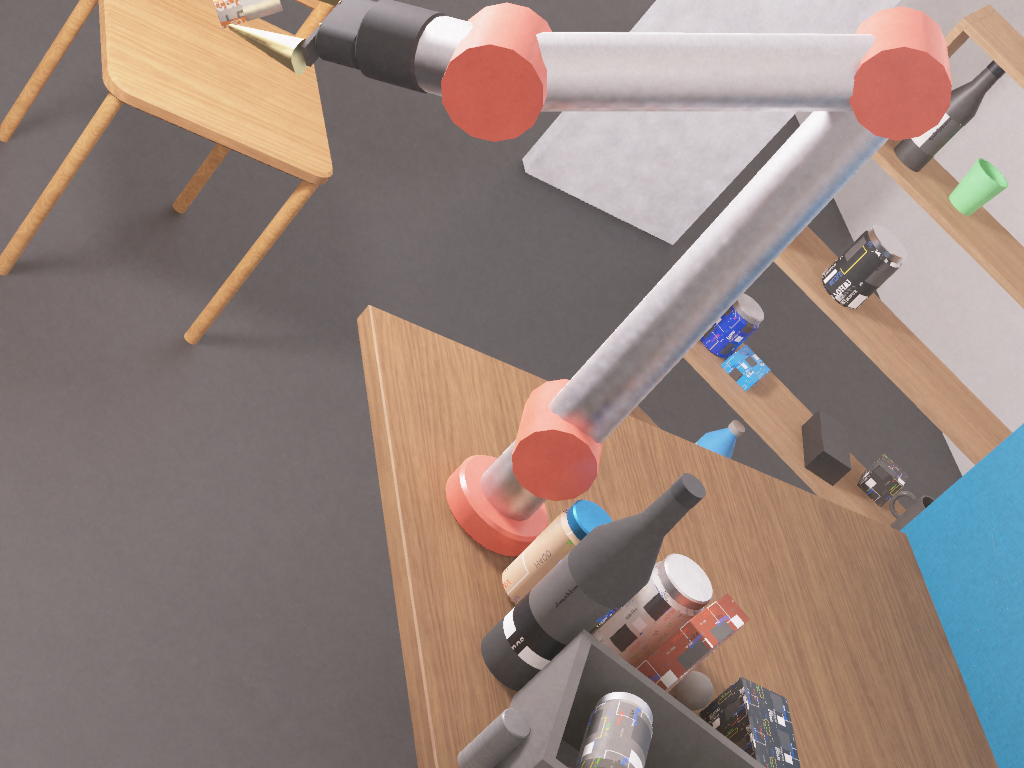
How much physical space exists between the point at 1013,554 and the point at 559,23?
3418 millimetres

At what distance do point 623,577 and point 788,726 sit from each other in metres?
0.348

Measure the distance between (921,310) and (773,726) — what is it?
3712 millimetres

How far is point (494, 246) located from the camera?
4.491 metres

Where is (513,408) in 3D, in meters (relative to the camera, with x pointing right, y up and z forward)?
(0.002, -0.030, 2.297)

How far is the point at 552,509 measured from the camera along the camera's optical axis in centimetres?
220.2

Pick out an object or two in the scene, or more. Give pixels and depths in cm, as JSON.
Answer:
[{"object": "ball", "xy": [694, 691], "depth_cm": 207.2}]

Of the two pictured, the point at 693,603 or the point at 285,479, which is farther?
the point at 285,479

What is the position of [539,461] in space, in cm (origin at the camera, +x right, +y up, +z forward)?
(2.9, -8.2, 200.7)

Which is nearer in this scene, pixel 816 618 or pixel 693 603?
pixel 693 603

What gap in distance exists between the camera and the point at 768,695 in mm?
2080

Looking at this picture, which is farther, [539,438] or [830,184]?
[539,438]

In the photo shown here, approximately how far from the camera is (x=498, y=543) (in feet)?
6.764

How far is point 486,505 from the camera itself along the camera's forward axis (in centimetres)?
206.3

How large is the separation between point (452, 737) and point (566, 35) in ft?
2.224

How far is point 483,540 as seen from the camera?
2061 mm

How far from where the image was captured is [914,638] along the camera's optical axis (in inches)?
99.44

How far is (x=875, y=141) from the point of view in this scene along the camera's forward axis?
178.1 centimetres
